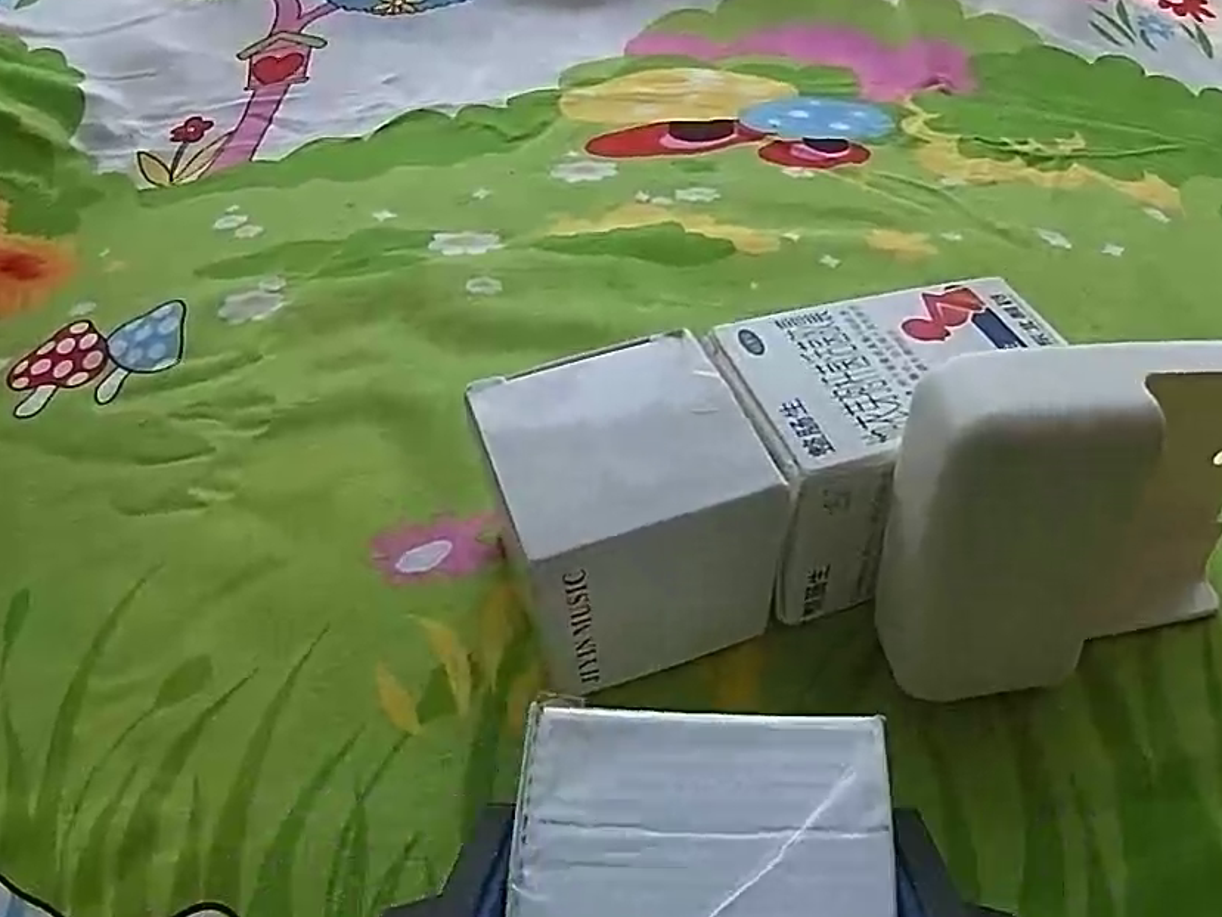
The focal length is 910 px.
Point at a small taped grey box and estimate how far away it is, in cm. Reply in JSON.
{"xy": [701, 861], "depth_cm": 10.0}
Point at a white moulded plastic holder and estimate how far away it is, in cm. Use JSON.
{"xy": [1038, 514], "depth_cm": 12.3}
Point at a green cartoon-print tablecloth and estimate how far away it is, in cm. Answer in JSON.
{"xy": [123, 603], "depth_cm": 16.6}
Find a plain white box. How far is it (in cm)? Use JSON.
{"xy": [632, 507], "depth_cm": 13.0}
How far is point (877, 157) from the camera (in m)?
0.283
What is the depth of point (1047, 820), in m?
0.146
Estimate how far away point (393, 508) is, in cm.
18.2
